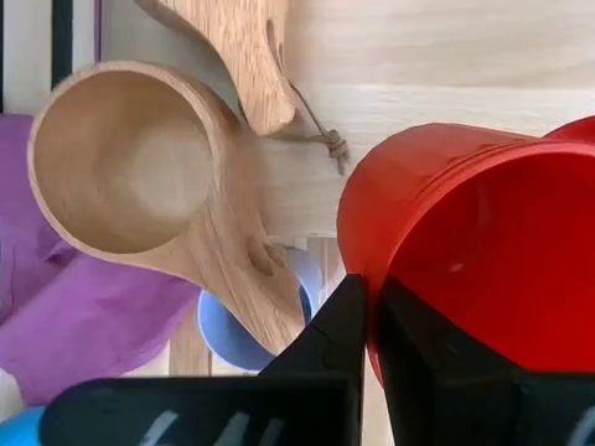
Between point (340, 94) and point (92, 233), the greater distance from the camera belongs to point (340, 94).
The actual distance between point (156, 179) and point (392, 362) is close to 7.4 inches.
The estimated depth of point (278, 278) from the camera is 7.7 inches.
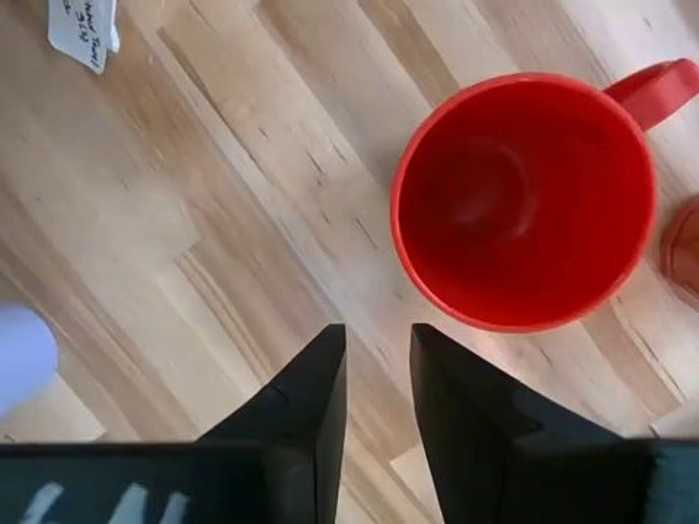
Between point (143, 371) and point (434, 58), the greater distance from the camera belongs to point (143, 371).
The actual distance between point (637, 232) and point (508, 430) is close to 5.0 inches.
The estimated depth of point (354, 271) from the camera is 10.1 inches.
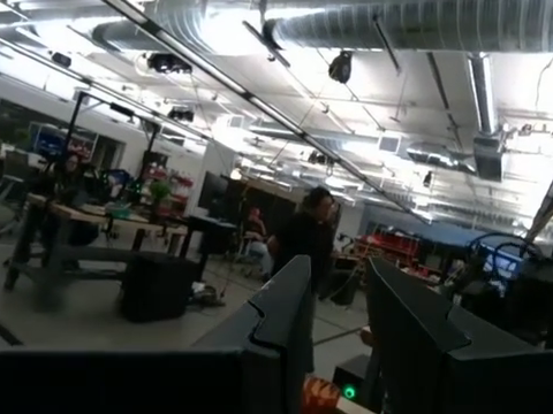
Between point (307, 170) and point (164, 211), the greater distance from the camera belongs to point (307, 170).
The actual distance between point (164, 211) and point (307, 170) is close to 96.9 inches.
The estimated depth of point (255, 332) from the camera is 2.5 inches.
